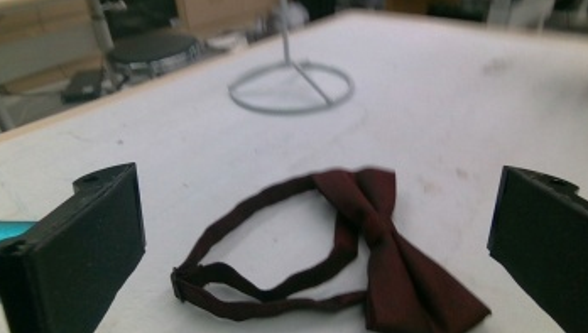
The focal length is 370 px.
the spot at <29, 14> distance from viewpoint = 192.7 centimetres.
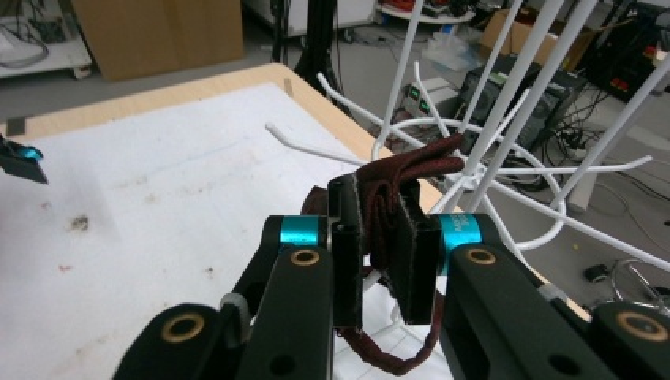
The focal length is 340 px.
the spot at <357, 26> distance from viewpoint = 270.2 centimetres.
